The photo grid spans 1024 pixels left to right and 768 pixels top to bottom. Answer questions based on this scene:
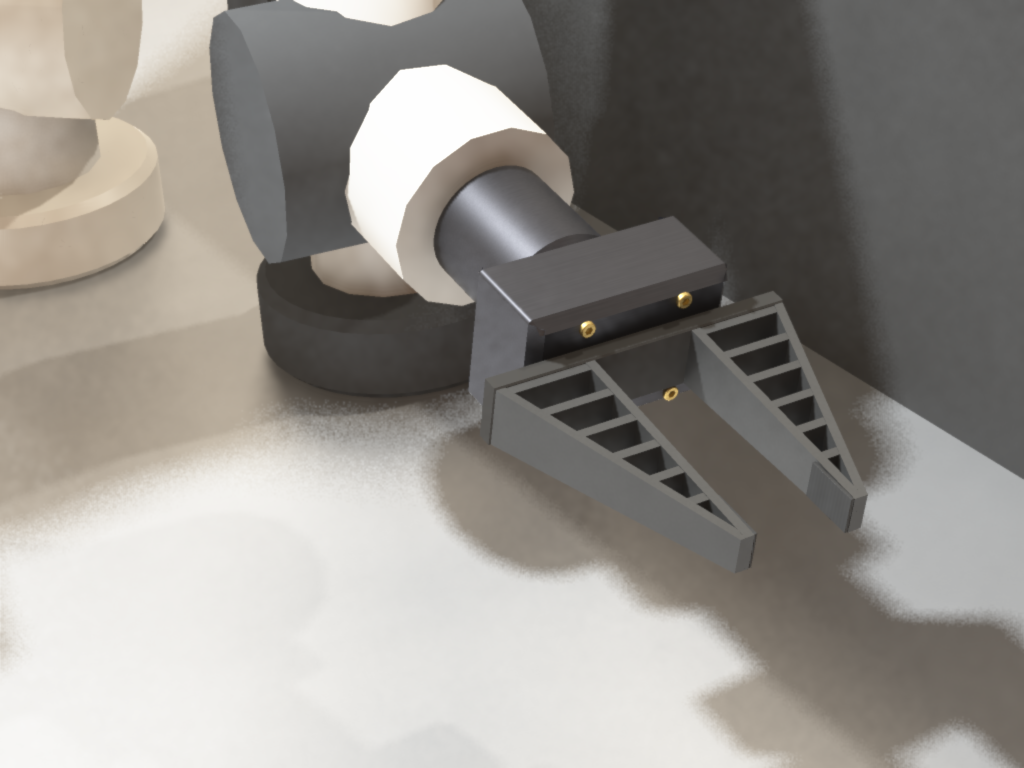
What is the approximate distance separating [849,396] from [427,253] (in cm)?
25.0

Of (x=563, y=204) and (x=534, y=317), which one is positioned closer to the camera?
(x=534, y=317)

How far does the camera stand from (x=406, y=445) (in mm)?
977

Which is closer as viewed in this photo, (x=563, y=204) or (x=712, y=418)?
(x=563, y=204)

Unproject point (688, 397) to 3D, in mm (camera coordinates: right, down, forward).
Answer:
(69, 5, 996)

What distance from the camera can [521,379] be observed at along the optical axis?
72.4 cm

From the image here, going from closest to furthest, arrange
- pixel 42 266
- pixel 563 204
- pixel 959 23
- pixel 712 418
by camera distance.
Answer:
pixel 563 204 → pixel 959 23 → pixel 712 418 → pixel 42 266

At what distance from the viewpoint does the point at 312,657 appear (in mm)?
862

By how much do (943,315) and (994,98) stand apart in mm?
97

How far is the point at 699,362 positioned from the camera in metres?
0.752

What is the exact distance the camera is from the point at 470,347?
39.54 inches

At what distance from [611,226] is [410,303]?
0.507 ft

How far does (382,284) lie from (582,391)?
28.2 cm

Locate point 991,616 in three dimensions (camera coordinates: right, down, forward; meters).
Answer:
(0.162, 0.079, 0.860)

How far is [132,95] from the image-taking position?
50.51 inches

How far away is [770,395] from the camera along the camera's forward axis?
74.3 cm

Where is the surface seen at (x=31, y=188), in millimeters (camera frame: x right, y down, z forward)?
(-209, -85, 1108)

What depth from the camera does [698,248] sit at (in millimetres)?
762

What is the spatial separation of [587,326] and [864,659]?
0.596 ft

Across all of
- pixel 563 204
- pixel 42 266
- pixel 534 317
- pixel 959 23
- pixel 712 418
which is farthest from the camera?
pixel 42 266

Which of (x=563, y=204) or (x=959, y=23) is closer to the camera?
(x=563, y=204)

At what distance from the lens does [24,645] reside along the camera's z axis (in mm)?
878

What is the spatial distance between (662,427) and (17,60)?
0.315 metres
